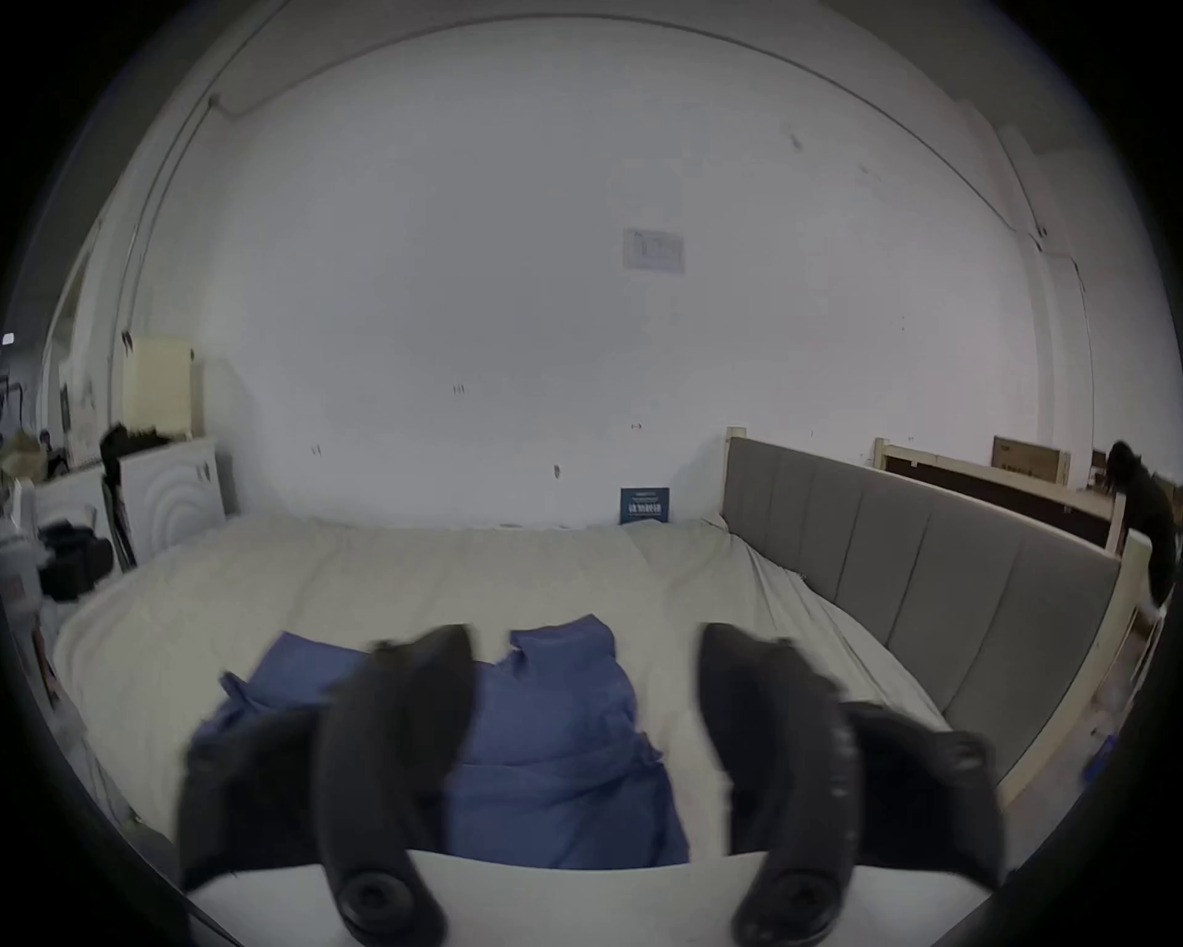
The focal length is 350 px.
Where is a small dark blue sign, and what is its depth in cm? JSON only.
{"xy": [650, 501], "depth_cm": 122.2}
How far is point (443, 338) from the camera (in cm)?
106.6
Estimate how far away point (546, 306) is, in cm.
107.1
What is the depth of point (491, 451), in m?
1.151
